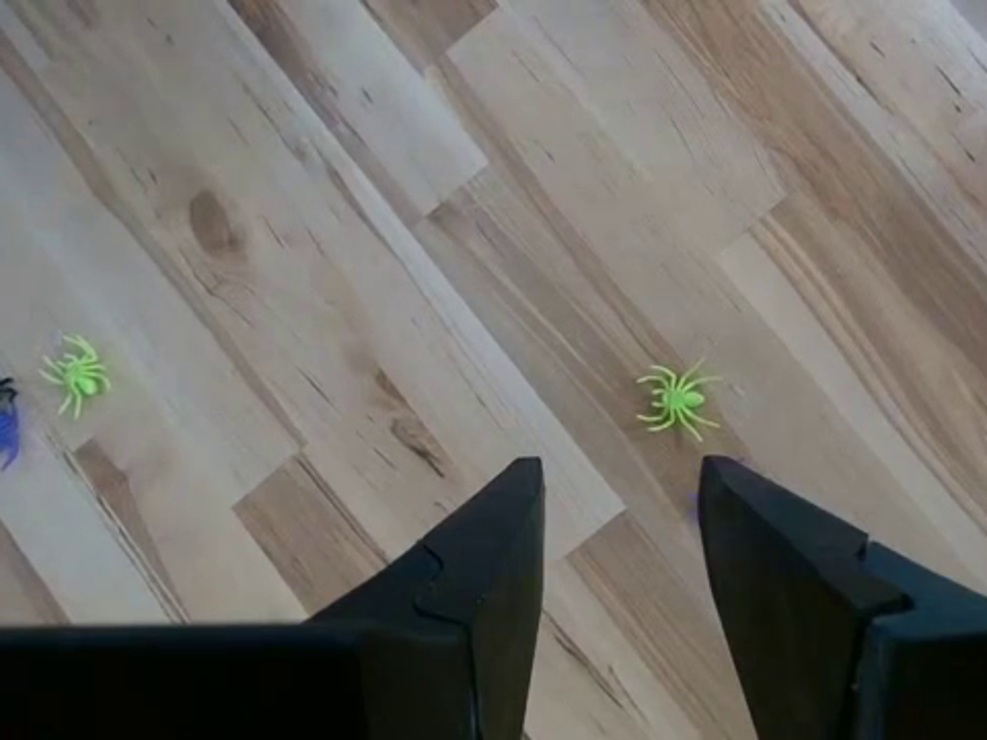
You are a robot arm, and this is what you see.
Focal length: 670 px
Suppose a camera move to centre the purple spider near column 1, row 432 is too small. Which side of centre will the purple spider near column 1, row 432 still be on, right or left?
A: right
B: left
B
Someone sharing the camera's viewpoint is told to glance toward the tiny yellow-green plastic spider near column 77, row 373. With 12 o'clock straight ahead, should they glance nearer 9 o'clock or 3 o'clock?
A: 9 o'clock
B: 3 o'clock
A
